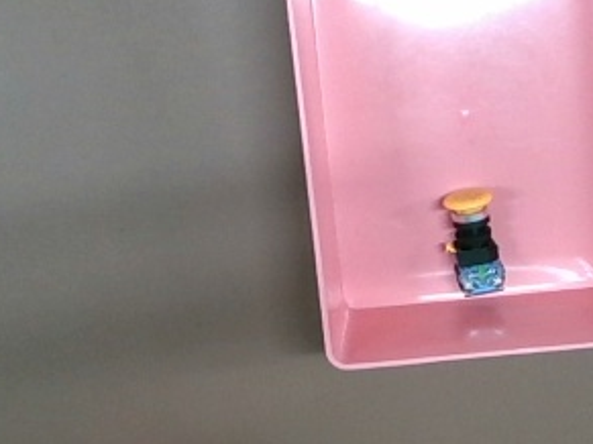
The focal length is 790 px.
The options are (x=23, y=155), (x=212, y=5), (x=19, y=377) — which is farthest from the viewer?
(x=19, y=377)

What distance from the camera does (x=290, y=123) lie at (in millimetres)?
620

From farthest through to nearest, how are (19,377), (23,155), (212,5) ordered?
1. (19,377)
2. (23,155)
3. (212,5)

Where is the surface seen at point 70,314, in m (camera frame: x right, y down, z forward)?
(-0.188, 0.077, 0.671)

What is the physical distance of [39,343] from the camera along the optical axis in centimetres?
68.0

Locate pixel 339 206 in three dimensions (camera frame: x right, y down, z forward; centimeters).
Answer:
(3.5, -1.3, 63.3)

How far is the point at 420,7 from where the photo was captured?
59.0 cm

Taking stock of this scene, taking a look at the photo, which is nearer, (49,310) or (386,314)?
(386,314)

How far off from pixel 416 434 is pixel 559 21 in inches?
14.10

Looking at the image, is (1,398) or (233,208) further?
(1,398)

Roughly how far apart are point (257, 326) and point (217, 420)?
9.3 cm

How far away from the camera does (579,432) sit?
2.165ft

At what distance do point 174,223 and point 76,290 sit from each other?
103 mm

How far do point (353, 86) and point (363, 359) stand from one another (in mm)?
208

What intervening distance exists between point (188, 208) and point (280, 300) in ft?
0.348

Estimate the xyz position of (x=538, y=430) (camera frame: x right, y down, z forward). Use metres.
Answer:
(0.205, 0.177, 0.662)

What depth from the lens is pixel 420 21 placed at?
59.2cm

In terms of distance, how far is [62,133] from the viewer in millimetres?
637

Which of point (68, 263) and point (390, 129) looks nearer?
point (390, 129)

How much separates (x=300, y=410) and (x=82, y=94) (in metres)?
0.316

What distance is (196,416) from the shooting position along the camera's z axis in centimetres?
68.4

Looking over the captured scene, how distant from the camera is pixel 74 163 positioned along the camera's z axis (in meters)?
0.641

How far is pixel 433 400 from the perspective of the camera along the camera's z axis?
66.3 cm
